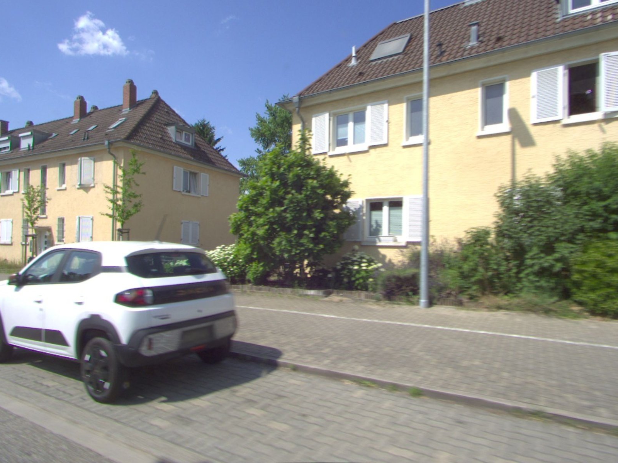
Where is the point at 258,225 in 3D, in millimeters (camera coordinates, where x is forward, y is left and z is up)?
(10464, 1383, 166)

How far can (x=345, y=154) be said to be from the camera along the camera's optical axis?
12530mm

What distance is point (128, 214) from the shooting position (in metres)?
15.9

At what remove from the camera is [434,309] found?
8.06 metres

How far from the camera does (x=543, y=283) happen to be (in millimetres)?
7352

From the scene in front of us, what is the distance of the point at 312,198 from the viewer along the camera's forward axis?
34.1 feet

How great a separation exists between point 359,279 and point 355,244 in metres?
1.76

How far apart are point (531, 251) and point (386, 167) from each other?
16.6 ft

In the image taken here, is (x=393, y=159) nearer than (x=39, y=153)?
Yes

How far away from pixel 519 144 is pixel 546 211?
9.94 ft

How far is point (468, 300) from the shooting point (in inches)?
321

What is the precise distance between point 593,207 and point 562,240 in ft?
3.07

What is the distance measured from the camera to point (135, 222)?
1947 cm

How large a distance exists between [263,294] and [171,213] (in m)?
13.1

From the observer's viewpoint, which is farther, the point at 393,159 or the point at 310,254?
the point at 393,159

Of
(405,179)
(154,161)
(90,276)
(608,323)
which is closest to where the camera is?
(90,276)

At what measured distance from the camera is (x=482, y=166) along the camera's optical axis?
33.4 feet

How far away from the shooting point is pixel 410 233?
11.2 meters

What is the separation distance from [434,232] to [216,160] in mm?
17740

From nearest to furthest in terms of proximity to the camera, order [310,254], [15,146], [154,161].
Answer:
[310,254] → [154,161] → [15,146]

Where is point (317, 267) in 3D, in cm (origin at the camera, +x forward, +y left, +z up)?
(1300, -31, -119)

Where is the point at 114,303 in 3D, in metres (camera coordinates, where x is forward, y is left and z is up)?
(3.57, 1.81, -0.64)

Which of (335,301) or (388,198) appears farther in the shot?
(388,198)
